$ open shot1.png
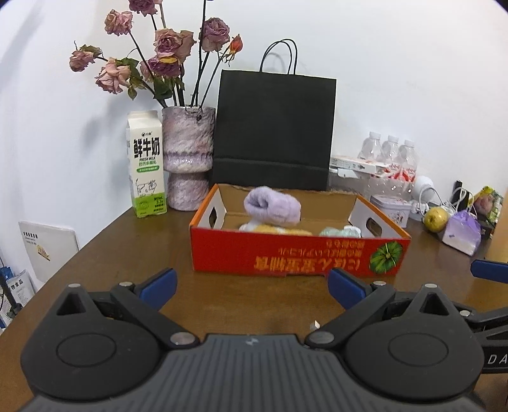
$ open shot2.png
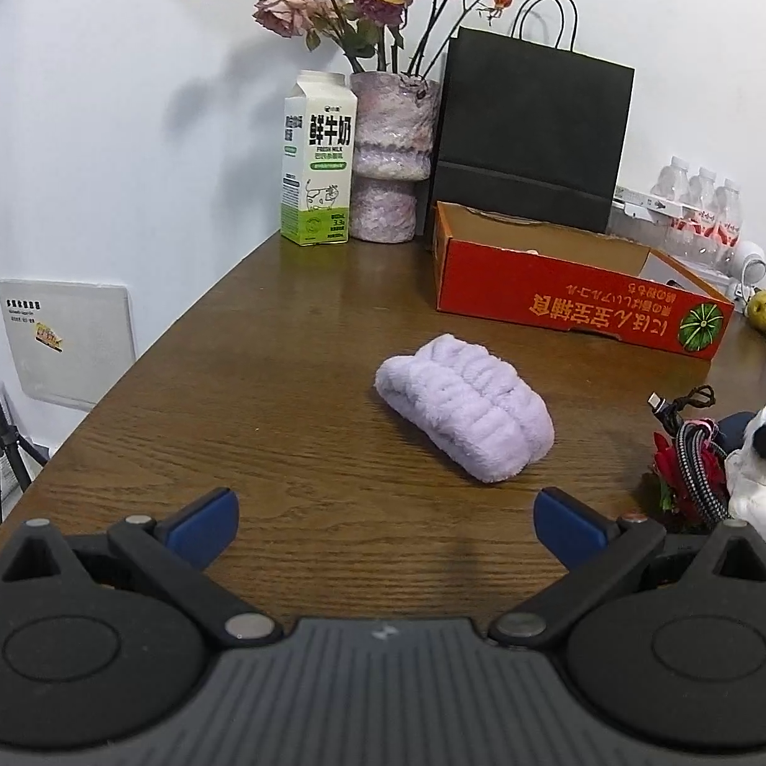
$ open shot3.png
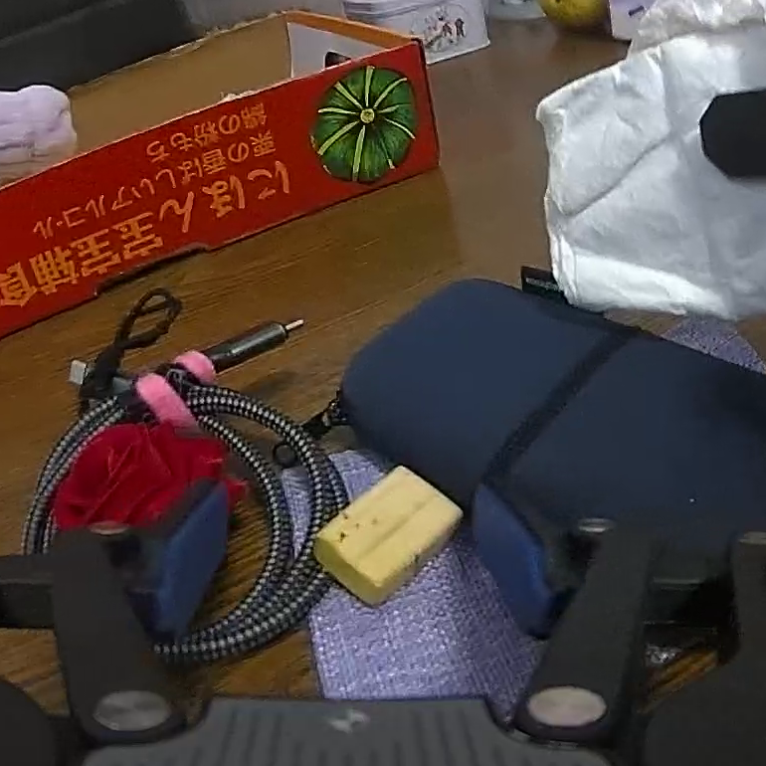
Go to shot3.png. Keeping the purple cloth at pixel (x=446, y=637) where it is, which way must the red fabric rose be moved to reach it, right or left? Right.
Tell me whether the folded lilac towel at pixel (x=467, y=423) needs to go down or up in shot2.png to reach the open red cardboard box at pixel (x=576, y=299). Up.
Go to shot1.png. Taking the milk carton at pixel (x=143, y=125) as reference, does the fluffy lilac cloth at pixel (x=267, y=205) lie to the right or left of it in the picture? Right.
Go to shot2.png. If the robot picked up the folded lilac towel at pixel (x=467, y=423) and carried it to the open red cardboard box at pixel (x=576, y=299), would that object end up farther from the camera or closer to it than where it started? Farther.
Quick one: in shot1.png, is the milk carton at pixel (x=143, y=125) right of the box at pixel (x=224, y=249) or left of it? Left.
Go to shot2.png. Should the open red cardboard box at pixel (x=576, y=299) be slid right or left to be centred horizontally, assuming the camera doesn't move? Left.
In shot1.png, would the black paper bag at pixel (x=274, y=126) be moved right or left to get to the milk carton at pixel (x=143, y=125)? Left.
